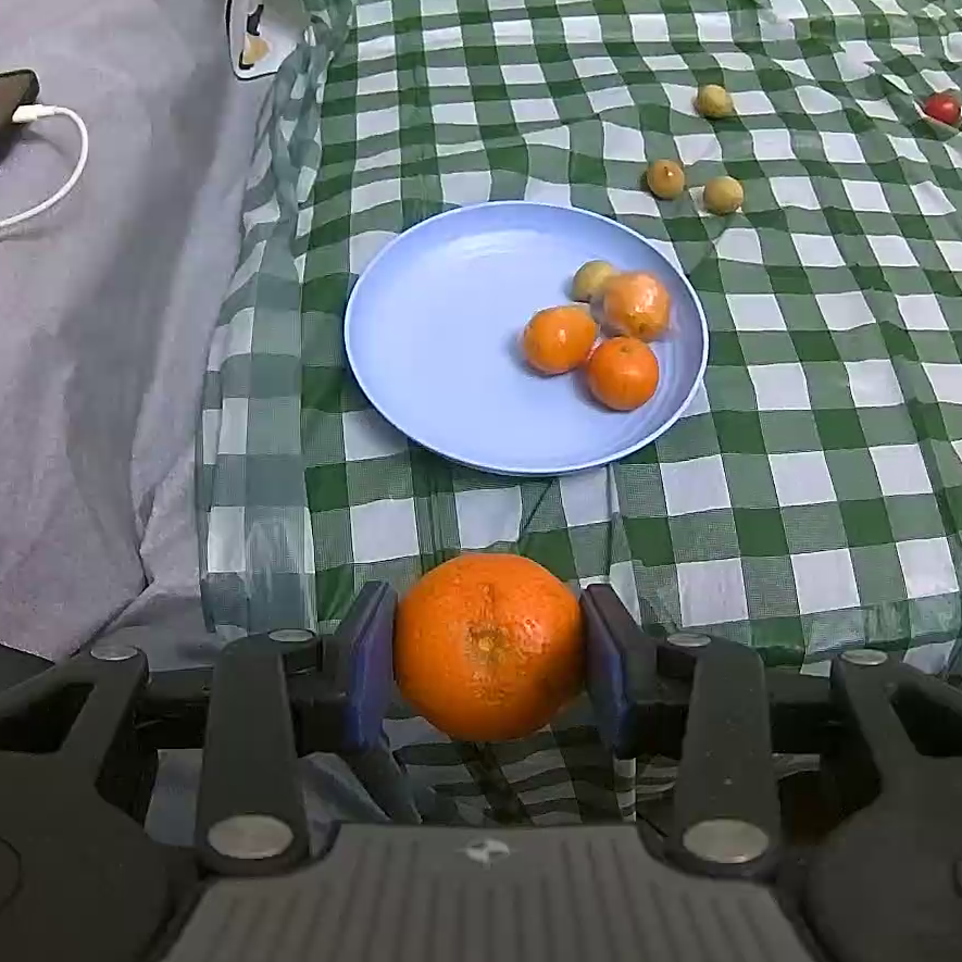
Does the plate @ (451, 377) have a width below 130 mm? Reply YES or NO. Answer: NO
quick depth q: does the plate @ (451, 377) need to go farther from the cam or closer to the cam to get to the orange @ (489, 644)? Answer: Closer
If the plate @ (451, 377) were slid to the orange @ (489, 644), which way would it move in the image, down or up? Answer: Down
